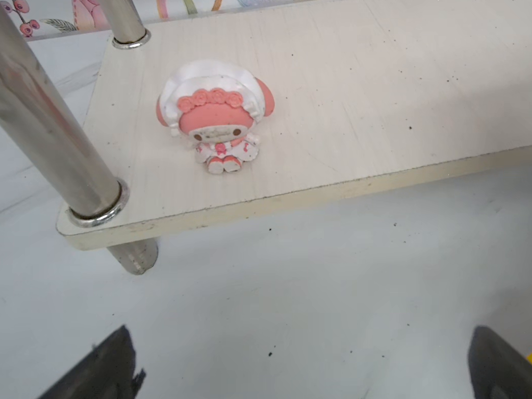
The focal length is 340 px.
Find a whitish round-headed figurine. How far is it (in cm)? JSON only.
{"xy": [214, 101], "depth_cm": 16.5}
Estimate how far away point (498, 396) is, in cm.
8.3
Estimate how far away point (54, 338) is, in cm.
20.8
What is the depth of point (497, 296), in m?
0.219
